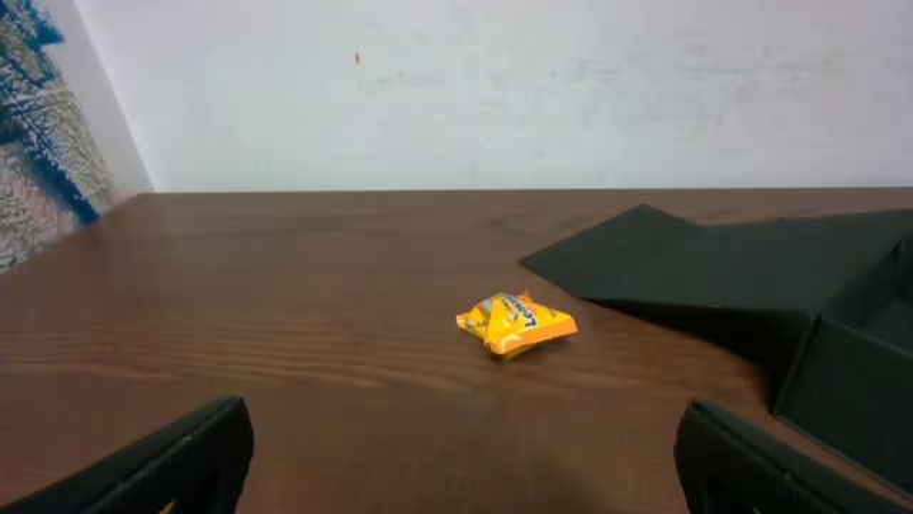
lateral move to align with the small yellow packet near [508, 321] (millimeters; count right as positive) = 34
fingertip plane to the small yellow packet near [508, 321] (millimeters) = 202
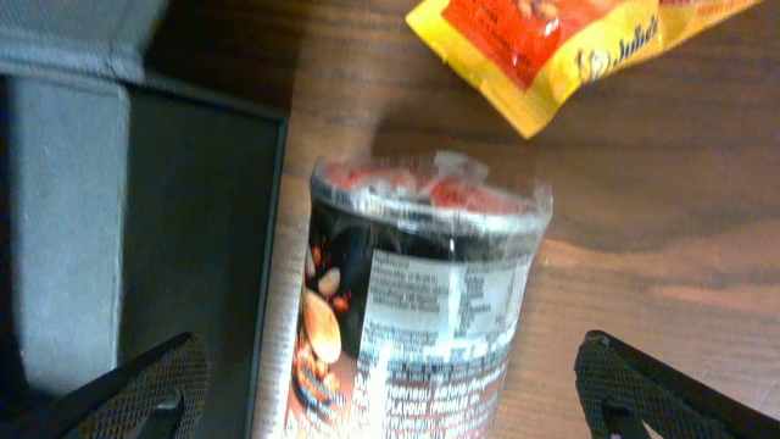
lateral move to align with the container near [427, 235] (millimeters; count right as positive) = 9
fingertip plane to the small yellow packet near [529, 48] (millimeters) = 54
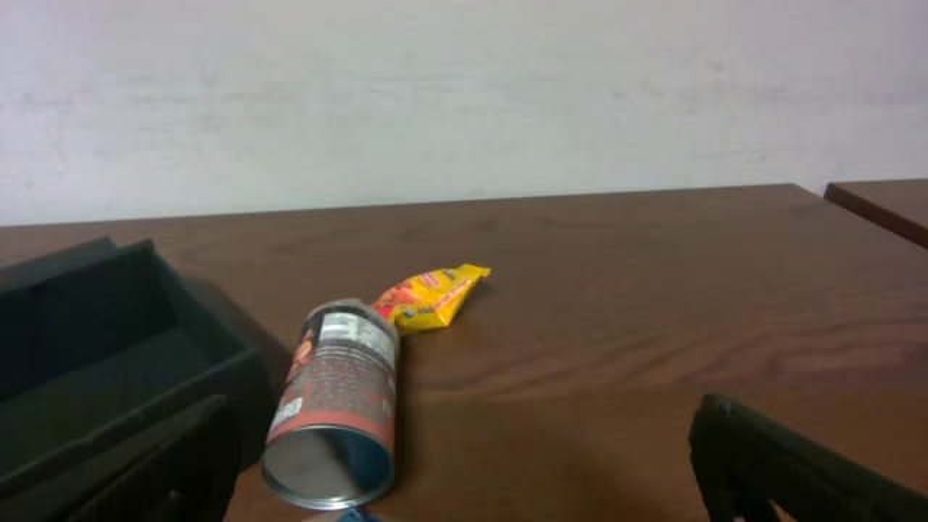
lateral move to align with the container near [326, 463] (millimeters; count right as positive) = -66
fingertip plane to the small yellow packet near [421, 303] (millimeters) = 255
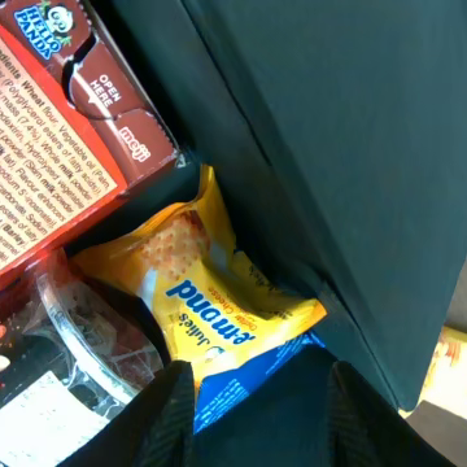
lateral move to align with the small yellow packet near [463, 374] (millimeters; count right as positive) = 138
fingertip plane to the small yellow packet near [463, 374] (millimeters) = 140
